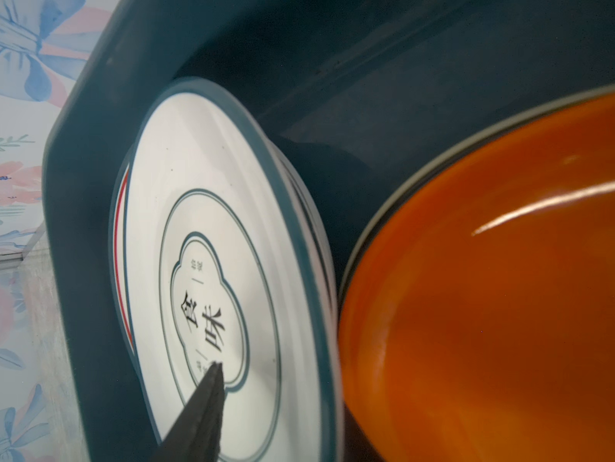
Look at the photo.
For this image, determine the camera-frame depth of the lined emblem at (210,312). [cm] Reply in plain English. The lined emblem at (210,312) appears at a camera distance of 12.7 centimeters.
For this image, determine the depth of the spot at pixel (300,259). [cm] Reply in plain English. The spot at pixel (300,259) appears at a camera distance of 7.5 centimeters.
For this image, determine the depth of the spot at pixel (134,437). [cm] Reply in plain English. The spot at pixel (134,437) appears at a camera distance of 18.1 centimeters.
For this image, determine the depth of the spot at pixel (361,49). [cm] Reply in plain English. The spot at pixel (361,49) appears at a camera distance of 11.2 centimeters.
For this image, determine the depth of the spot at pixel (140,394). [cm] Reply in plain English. The spot at pixel (140,394) appears at a camera distance of 19.2 centimeters.
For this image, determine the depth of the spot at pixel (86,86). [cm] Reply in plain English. The spot at pixel (86,86) appears at a camera distance of 11.6 centimeters.
